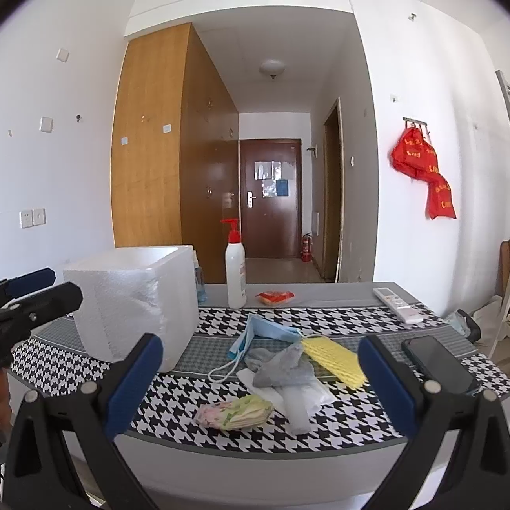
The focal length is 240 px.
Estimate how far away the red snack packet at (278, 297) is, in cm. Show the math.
Physical size: about 8.5 cm
Edge pixels: (258, 299), (294, 296)
Apparent size = sqrt((294 - 258)^2 + (299 - 296)^2) = 36 px
Distance from the camera = focal length * physical size / apparent size = 240 * 8.5 / 36 = 56.7 cm
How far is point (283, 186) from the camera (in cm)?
380.4
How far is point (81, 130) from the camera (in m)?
1.039
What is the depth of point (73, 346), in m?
0.346
